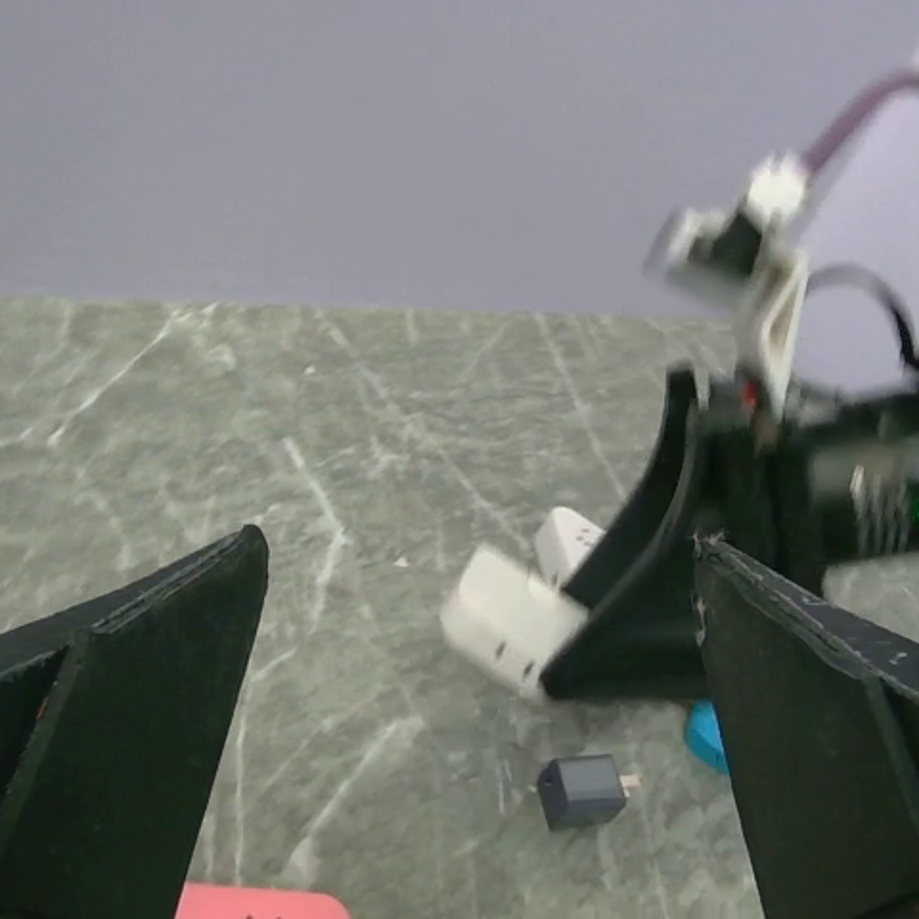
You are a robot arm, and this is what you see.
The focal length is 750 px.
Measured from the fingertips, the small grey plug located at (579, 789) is 26.4 centimeters away.
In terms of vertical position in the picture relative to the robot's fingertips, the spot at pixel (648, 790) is further down.
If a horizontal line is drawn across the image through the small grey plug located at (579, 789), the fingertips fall above it.
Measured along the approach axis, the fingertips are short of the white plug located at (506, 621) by 5.0 centimeters.
